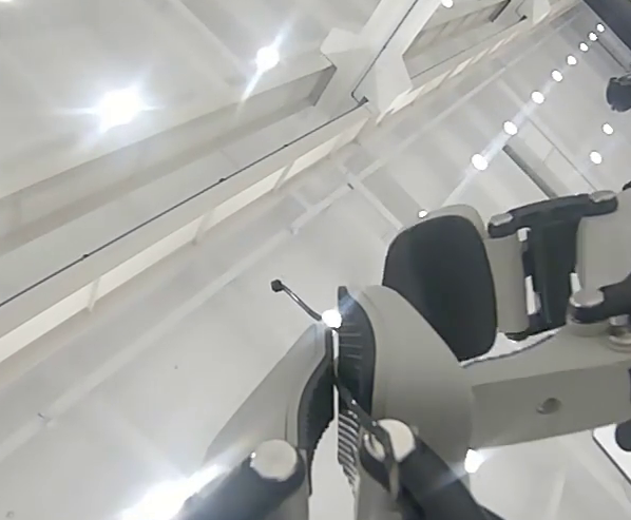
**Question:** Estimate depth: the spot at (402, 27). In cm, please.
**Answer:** 521.7 cm

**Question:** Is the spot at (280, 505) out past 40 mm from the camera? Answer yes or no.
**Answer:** yes

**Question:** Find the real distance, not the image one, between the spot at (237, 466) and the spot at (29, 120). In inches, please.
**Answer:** 164.4 in

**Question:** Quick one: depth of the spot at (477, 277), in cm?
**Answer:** 18.3 cm

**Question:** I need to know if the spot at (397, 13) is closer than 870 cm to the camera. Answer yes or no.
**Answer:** yes

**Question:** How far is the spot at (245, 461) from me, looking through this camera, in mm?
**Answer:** 84 mm

